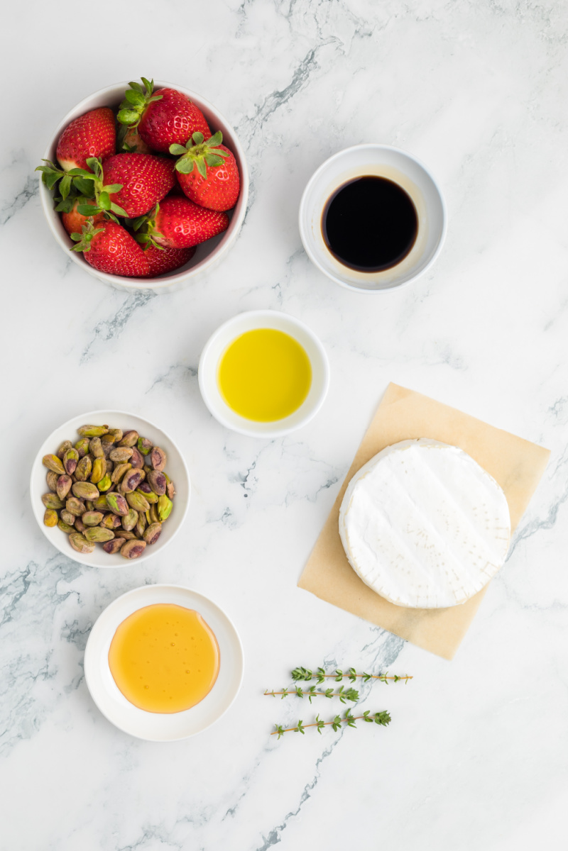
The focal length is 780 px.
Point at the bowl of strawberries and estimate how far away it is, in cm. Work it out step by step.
Location: (144, 184)
Endpoints: (94, 93), (195, 278)
Span in the image = √((195 - 94)² + (278 - 93)²) = 211 px
Actual span ≈ 12.4 cm
Distance from the camera = focal length × actual span / span in the image = 780 × 12.4 / 211 = 45.8 cm
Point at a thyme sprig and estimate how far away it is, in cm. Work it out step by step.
Location: (336, 722)
Endpoints: (270, 733), (389, 715)
Span in the image = √((389 - 270)² + (733 - 715)²) = 120 px
Actual span ≈ 8.3 cm
Distance from the camera = focal length × actual span / span in the image = 780 × 8.3 / 120 = 54.0 cm
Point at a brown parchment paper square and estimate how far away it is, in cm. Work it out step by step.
Location: (449, 430)
Endpoints: (367, 618), (469, 417)
Span in the image = √((469 - 367)² + (618 - 417)²) = 225 px
Actual span ≈ 15.8 cm
Distance from the camera = focal length × actual span / span in the image = 780 × 15.8 / 225 = 54.8 cm
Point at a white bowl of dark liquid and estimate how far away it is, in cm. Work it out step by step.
Location: (372, 218)
Endpoints: (340, 152), (405, 284)
Span in the image = √((405 - 340)² + (284 - 152)²) = 147 px
Actual span ≈ 9.8 cm
Distance from the camera = focal length × actual span / span in the image = 780 × 9.8 / 147 = 52.0 cm
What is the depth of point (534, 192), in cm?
54.0
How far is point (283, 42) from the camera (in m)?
0.524
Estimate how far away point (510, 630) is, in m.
0.551
